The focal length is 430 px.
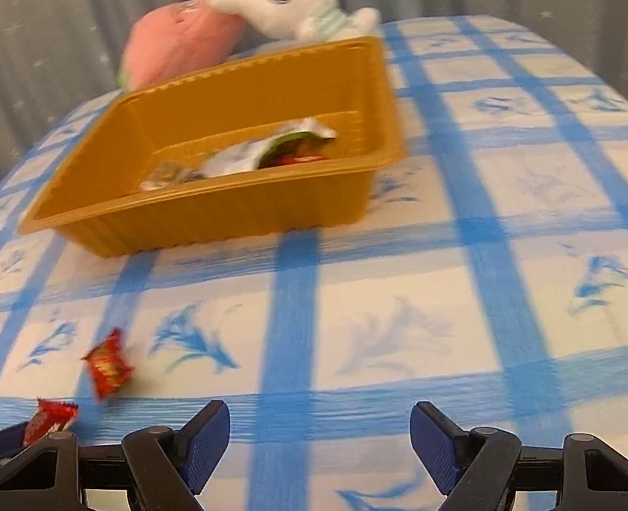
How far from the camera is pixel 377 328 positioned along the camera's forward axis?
221mm

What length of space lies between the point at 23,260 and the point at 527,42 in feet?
2.14

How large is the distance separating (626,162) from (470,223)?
160mm

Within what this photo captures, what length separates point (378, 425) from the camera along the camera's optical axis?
0.18m

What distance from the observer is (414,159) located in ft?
1.07

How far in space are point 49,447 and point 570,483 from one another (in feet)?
0.33

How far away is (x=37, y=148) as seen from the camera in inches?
23.96

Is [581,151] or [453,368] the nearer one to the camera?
[453,368]

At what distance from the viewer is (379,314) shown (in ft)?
0.74

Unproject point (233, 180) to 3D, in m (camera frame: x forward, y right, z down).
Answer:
(0.236, -0.043, -0.041)

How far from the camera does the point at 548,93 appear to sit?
1.225 feet

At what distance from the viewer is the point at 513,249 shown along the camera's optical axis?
240mm

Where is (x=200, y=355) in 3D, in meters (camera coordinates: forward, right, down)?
(0.232, -0.063, 0.054)

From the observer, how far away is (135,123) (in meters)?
0.41

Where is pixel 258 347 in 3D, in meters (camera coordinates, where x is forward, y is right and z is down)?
(0.228, -0.029, 0.048)

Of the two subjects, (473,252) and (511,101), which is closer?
(473,252)

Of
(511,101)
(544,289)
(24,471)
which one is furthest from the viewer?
(511,101)

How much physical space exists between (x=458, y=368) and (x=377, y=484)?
0.218ft

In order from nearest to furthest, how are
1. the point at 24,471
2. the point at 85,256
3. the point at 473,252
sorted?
the point at 24,471 < the point at 473,252 < the point at 85,256

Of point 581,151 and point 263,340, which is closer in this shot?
point 263,340

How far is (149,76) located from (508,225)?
1.395 ft

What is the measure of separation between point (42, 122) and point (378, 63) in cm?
84.2

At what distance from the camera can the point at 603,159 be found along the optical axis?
28.7 centimetres
